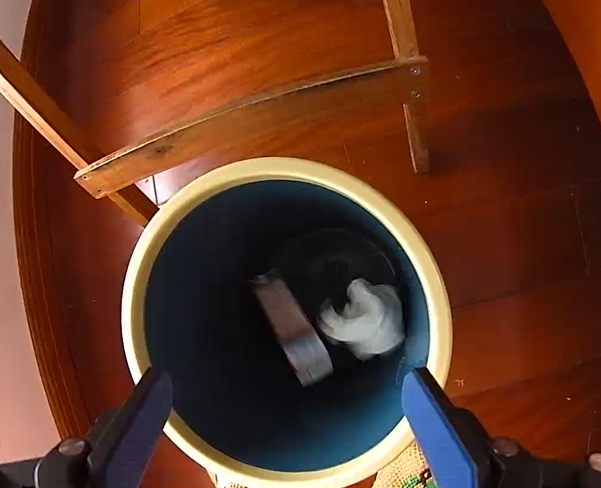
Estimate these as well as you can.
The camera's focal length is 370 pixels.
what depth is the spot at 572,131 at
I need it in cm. About 40.0 cm.
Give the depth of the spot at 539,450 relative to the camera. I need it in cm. About 39.9 cm.
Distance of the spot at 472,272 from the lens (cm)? About 44.0 cm.
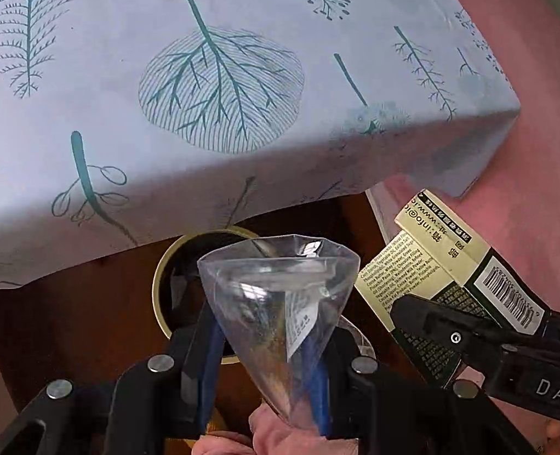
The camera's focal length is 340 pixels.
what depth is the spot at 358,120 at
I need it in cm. About 20.0 cm.
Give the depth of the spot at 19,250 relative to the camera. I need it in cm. About 15.0 cm.
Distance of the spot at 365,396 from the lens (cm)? About 7.3 cm.
